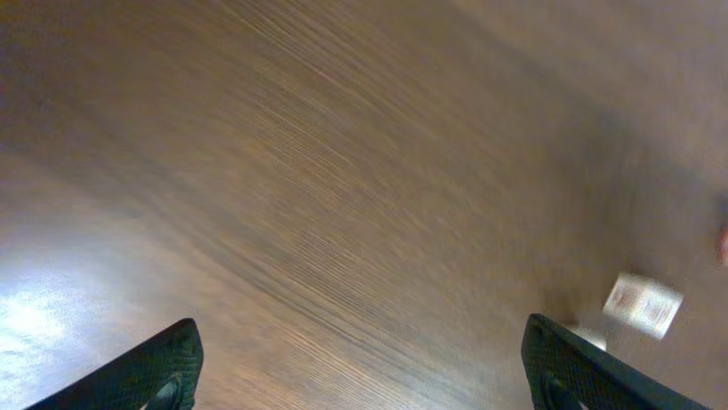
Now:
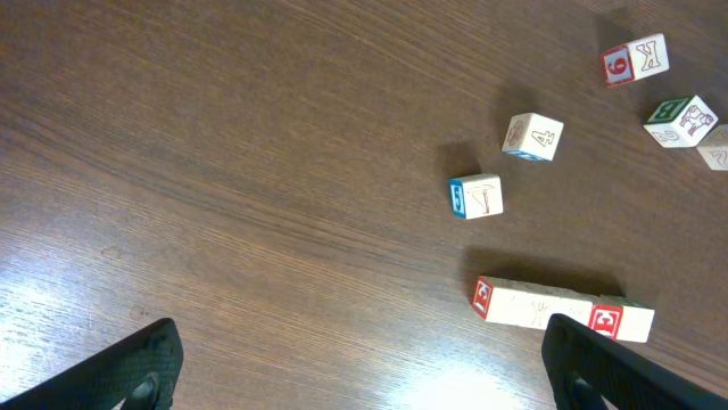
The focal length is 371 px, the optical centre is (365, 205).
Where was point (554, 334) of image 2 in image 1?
on the gripper
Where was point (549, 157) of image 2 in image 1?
[660, 335]
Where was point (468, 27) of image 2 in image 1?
[590, 182]
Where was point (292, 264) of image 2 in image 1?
[367, 382]
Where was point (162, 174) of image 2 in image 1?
[263, 265]
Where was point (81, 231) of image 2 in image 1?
[170, 304]
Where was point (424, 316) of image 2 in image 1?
out of view
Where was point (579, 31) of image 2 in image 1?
[701, 205]
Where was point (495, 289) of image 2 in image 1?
out of view
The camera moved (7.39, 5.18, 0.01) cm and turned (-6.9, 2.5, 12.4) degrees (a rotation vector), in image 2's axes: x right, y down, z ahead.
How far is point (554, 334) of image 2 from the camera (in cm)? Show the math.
Match in image 1: it moves with the camera, so can't triangulate
Depth by eye ≈ 9.1 cm
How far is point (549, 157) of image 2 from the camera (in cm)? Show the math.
Match in image 1: (660, 335)
Lens distortion: small
Without the rotation = (660, 335) rotated by (6.9, -2.5, -12.4) degrees = (643, 224)
Parallax in x = 643 - 549 = 94 px
Pixels from centre = 643 - 365 = 278 px
Depth = (focal length · move right - pixels from centre · move ahead) / parallax = (371 · 7.39 - 278 · 0.01) / 94 = (2741.69 - 2.78) / 94 = 2738.91 / 94 = 29.1 cm
